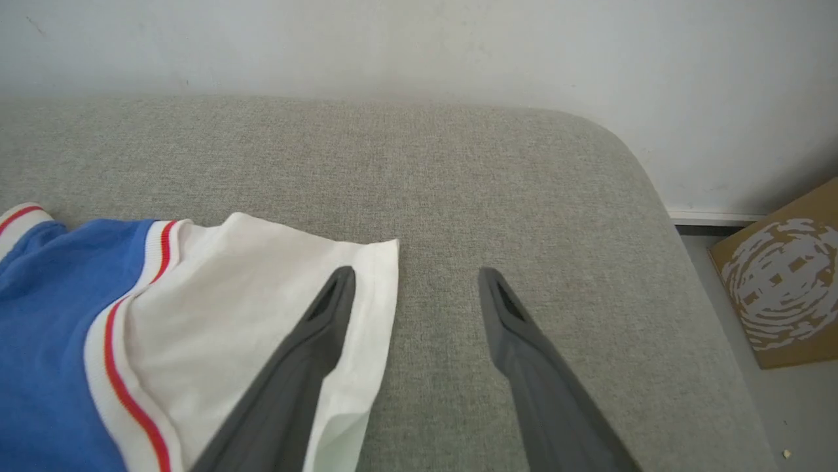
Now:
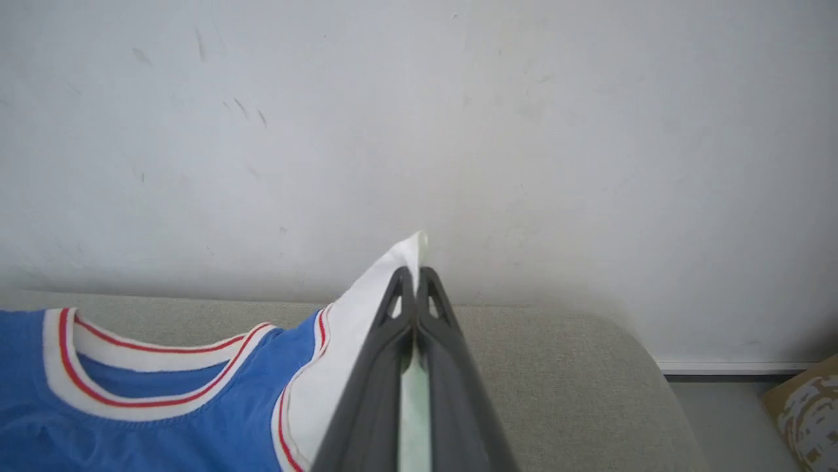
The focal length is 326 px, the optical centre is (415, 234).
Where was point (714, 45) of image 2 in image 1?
out of view
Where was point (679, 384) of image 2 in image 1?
hidden
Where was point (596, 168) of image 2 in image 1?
out of view
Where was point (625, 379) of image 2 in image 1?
[610, 171]
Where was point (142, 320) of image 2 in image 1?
out of view
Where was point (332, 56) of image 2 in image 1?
out of view
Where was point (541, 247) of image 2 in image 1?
[519, 14]
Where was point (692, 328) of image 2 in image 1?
[667, 164]
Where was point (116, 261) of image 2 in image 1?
out of view
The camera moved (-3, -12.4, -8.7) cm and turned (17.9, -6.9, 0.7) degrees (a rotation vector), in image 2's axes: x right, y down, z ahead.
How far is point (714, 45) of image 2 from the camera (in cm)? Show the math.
Same point in image 1: out of view, so can't triangulate
Depth ≈ 24.9 cm
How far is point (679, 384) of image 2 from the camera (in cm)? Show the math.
Same point in image 1: hidden, so can't triangulate
Depth ≈ 63.4 cm
